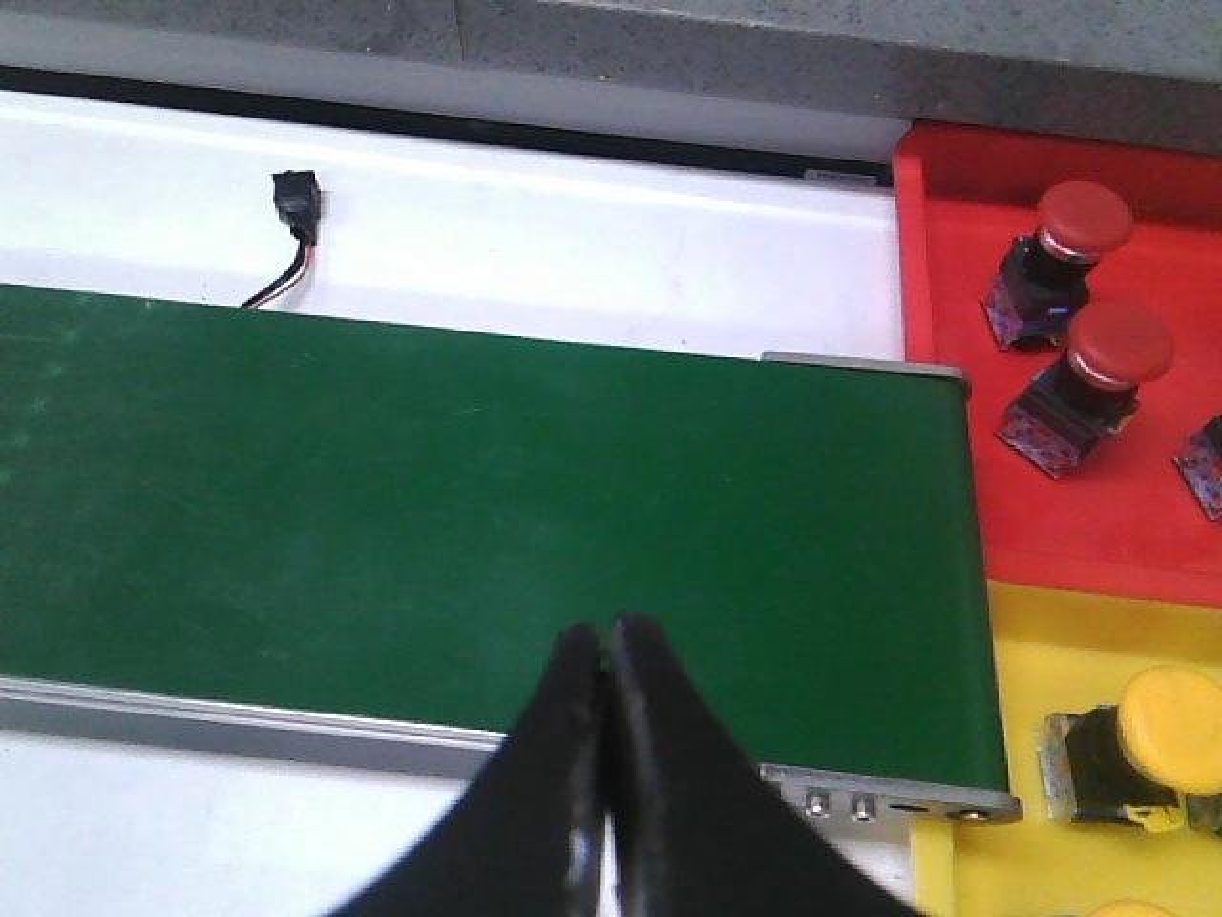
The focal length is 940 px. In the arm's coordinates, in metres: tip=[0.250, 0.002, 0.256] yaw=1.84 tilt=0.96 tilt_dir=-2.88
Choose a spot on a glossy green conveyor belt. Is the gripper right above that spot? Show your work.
Glossy green conveyor belt: pixel (264, 507)
Going straight down, the gripper lands at: (623, 910)
Gap right in the picture ≈ -0.119 m
Gap up in the picture ≈ 0.121 m
Picture right, in the arm's axes = (cos(yaw), sin(yaw)) = (cos(1.84), sin(1.84)) = (-0.266, 0.964)
Picture up, in the arm's axes = (-sin(yaw), cos(yaw)) = (-0.964, -0.266)
Move = gap right · picture right + gap up · picture up = -0.119 · (-0.266, 0.964) + 0.121 · (-0.964, -0.266) = (-0.085, -0.147) m
Goal = tip + move = (0.250, 0.002) + (-0.085, -0.147) = (0.165, -0.145) m
Distance to move = √((-0.085)² + (-0.147)²) = 0.170 m
Lined up (within 0.02 m)? 0.170 ≥ 0.02, so no
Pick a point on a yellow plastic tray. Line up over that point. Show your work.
Yellow plastic tray: pixel (1072, 648)
Going straight down, the gripper lands at: (623, 910)
Gap right in the picture ≈ 0.177 m
Gap up in the picture ≈ 0.099 m
Picture right, in the arm's axes = (cos(yaw), sin(yaw)) = (cos(1.84), sin(1.84)) = (-0.266, 0.964)
Picture up, in the arm's axes = (-sin(yaw), cos(yaw)) = (-0.964, -0.266)
Move = gap right · picture right + gap up · picture up = 0.177 · (-0.266, 0.964) + 0.099 · (-0.964, -0.266) = (-0.143, 0.144) m
Goal = tip + move = (0.250, 0.002) + (-0.143, 0.144) = (0.107, 0.146) m
Distance to move = √((-0.143)² + 0.144²) = 0.203 m
Already lined up (within 0.02 m)? 0.203 ≥ 0.02, so no
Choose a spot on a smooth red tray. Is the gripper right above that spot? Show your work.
Smooth red tray: pixel (1117, 526)
Going straight down, the gripper lands at: (623, 910)
Gap right in the picture ≈ 0.211 m
Gap up in the picture ≈ 0.152 m
Picture right, in the arm's axes = (cos(yaw), sin(yaw)) = (cos(1.84), sin(1.84)) = (-0.266, 0.964)
Picture up, in the arm's axes = (-sin(yaw), cos(yaw)) = (-0.964, -0.266)
Move = gap right · picture right + gap up · picture up = 0.211 · (-0.266, 0.964) + 0.152 · (-0.964, -0.266) = (-0.203, 0.163) m
Goal = tip + move = (0.250, 0.002) + (-0.203, 0.163) = (0.047, 0.165) m
Distance to move = √((-0.203)² + 0.163²) = 0.260 m
Lined up (within 0.02 m)? 0.260 ≥ 0.02, so no
